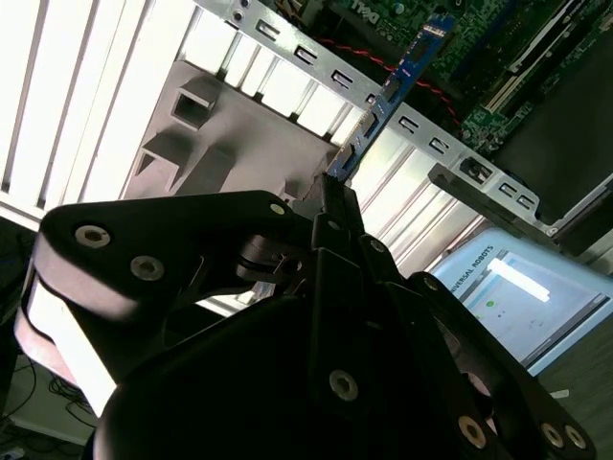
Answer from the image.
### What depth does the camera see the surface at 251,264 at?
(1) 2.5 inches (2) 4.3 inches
2

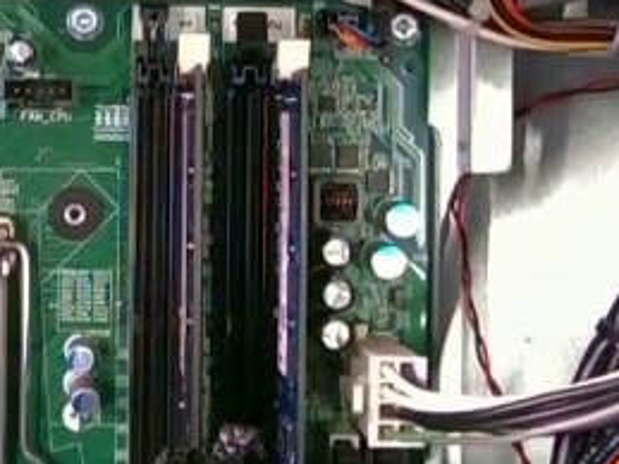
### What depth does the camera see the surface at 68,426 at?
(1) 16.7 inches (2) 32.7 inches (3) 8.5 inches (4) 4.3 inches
3

